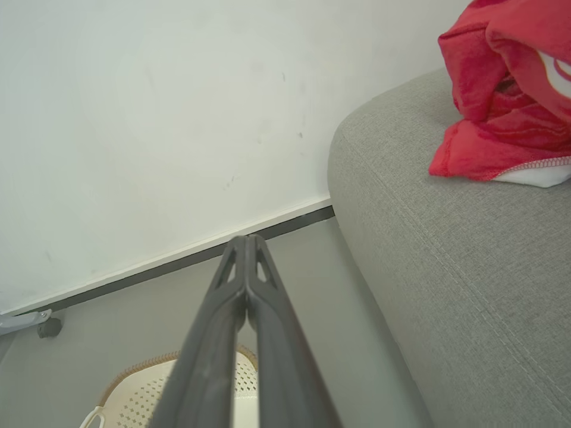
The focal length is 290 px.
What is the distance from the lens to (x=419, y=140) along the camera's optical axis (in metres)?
0.338

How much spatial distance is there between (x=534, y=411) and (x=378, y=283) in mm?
201

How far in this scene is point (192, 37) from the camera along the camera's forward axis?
50.4cm

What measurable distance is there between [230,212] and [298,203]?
17.4cm

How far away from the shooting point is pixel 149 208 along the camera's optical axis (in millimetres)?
690

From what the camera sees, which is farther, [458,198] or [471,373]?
[458,198]

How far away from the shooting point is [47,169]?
23.44 inches

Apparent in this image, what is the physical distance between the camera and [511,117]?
24.4cm

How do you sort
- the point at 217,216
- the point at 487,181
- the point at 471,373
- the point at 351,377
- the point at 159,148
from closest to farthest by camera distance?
1. the point at 471,373
2. the point at 487,181
3. the point at 351,377
4. the point at 159,148
5. the point at 217,216

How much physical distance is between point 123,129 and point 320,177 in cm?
44.4

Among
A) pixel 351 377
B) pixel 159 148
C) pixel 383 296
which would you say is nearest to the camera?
pixel 383 296

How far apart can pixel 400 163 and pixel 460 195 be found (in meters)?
0.084

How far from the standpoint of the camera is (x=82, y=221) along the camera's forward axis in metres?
0.684

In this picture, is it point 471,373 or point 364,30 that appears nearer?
point 471,373

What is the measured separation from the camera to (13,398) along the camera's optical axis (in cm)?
64.8

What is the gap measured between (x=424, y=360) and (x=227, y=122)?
0.527 meters

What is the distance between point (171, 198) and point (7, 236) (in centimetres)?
47.2

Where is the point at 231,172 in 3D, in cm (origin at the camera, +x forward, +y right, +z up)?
(66.3, -12.5, 9.5)

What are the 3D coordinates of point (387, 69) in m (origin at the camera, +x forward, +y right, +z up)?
(0.582, 0.194, 0.274)

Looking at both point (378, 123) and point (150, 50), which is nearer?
point (378, 123)

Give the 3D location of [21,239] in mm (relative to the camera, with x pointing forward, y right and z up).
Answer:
(687, -705, -64)

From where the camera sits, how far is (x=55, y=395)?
62.2 cm

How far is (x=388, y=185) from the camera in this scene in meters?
0.333
